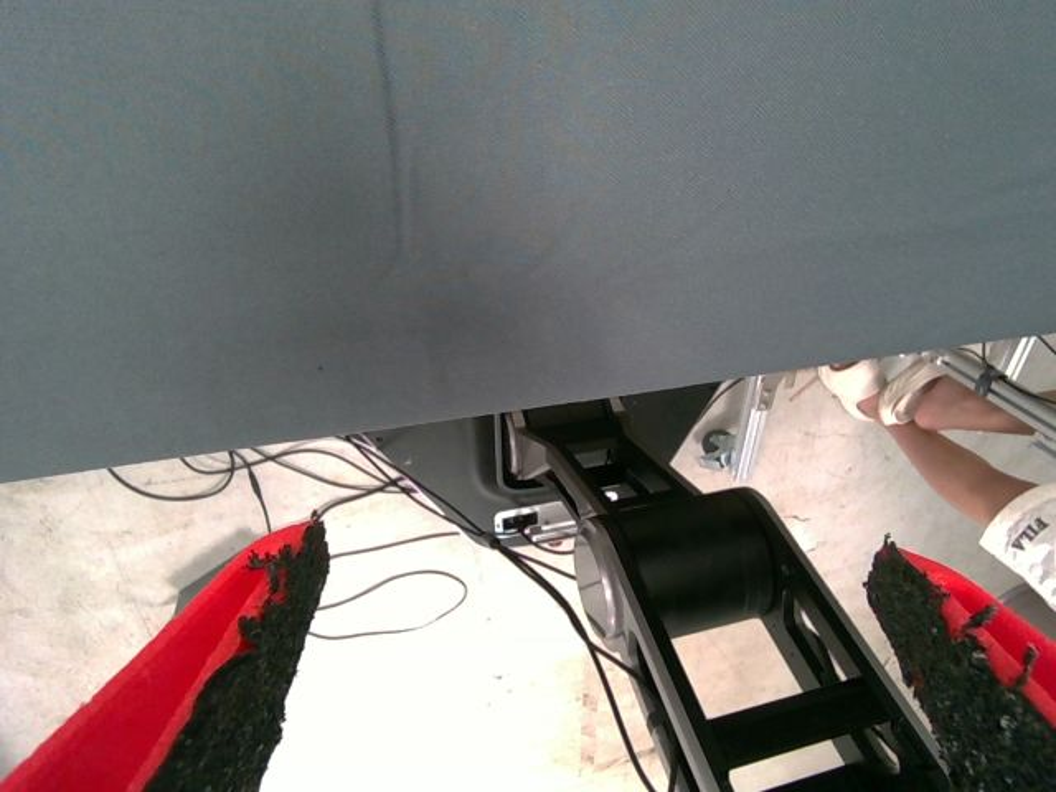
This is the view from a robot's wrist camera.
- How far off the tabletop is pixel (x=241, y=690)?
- It's 0.167 m up.
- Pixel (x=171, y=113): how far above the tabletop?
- Its height is 0.000 m.
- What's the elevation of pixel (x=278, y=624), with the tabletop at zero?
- Its height is 0.158 m.
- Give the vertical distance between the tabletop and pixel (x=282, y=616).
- Its height is 0.157 m.
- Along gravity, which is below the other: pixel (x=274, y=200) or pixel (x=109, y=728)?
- Pixel (x=274, y=200) is lower.
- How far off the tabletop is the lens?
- It's 0.217 m up.
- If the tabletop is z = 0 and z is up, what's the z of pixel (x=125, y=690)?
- Its height is 0.169 m.
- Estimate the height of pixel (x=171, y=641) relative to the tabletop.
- It's 0.163 m up.
